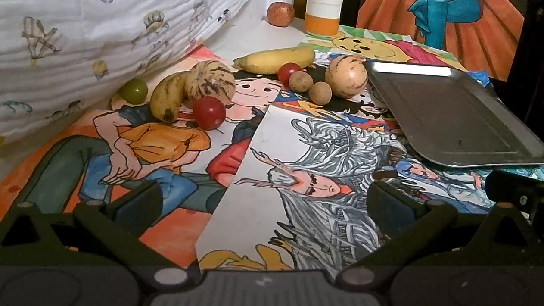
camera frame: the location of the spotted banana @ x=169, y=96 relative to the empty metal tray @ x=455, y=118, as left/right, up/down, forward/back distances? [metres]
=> Left: 0.338 meters, up: 0.024 meters, back: 0.082 meters
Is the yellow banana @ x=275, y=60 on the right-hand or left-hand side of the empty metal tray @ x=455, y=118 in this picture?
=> Left
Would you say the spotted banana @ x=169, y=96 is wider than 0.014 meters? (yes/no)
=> Yes
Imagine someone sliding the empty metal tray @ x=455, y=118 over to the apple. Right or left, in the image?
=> Left
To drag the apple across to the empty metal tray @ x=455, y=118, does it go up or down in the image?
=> Down
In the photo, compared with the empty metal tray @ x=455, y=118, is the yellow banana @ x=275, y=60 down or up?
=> Up
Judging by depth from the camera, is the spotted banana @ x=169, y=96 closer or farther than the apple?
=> Closer
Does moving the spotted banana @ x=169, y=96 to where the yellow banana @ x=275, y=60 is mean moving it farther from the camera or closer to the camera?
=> Farther
